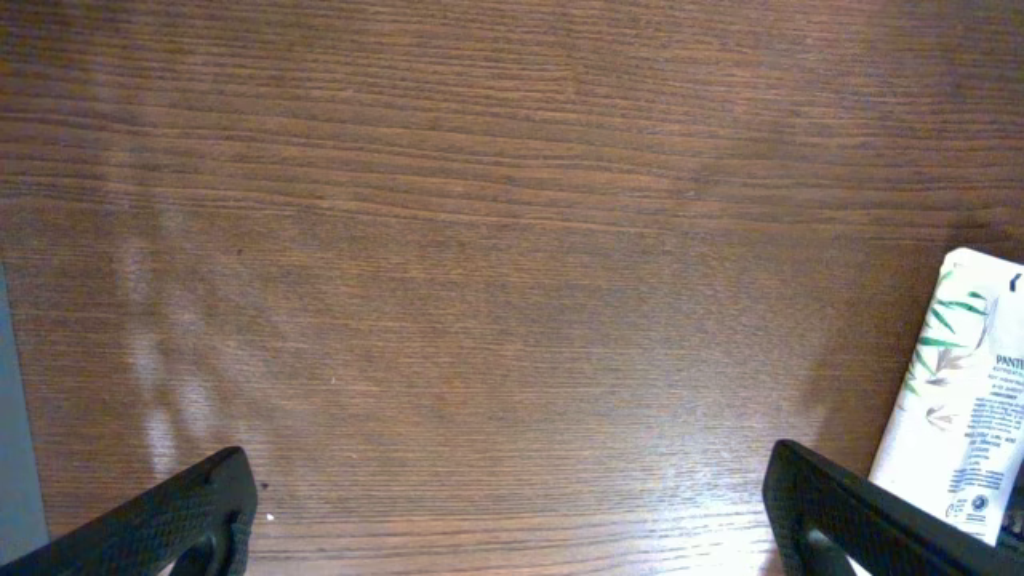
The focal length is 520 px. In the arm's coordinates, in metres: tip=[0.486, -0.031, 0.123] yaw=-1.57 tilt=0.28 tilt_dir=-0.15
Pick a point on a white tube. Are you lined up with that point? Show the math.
White tube: pixel (951, 450)
Going straight down, the gripper lands at: (499, 313)
Error right in the picture: about 0.194 m
Error up in the picture: about -0.054 m
Picture right, in the arm's axes = (cos(yaw), sin(yaw)) = (cos(-1.57), sin(-1.57)) = (0.001, -1.000)
Picture up, in the arm's axes = (-sin(yaw), cos(yaw)) = (1.000, 0.001)
Move = error right * picture right + error up * picture up = 0.194 * (0.001, -1.000) + (-0.054) * (1.000, 0.001) = (-0.054, -0.194) m
Target = tip + move = (0.486, -0.031) + (-0.054, -0.194) = (0.432, -0.225) m
Distance to move = sqrt((-0.054)^2 + (-0.194)^2) = 0.201 m
Lined up (within 0.02 m)? 0.201 >= 0.02, so no
